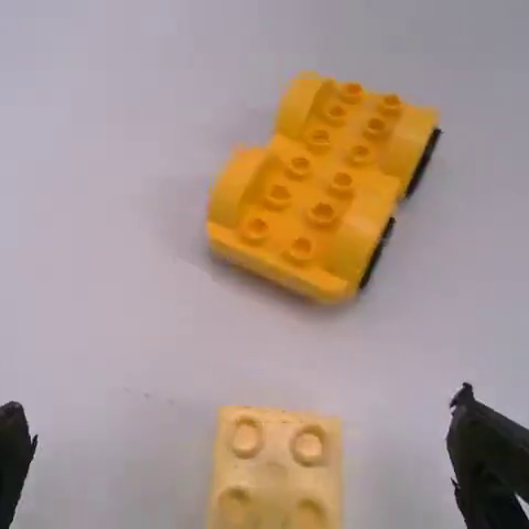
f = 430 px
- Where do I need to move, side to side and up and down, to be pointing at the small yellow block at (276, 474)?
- right: 0.8 cm / down: 1.7 cm
